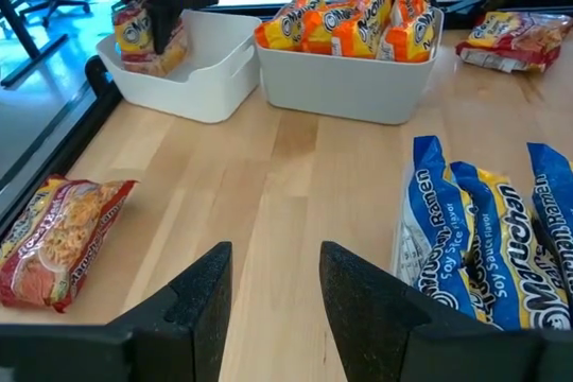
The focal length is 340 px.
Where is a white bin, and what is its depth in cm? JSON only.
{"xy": [340, 86], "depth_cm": 38.2}
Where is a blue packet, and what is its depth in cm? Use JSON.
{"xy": [556, 171], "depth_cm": 20.8}
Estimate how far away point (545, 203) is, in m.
0.20
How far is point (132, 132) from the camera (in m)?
0.45
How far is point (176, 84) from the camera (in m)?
0.42
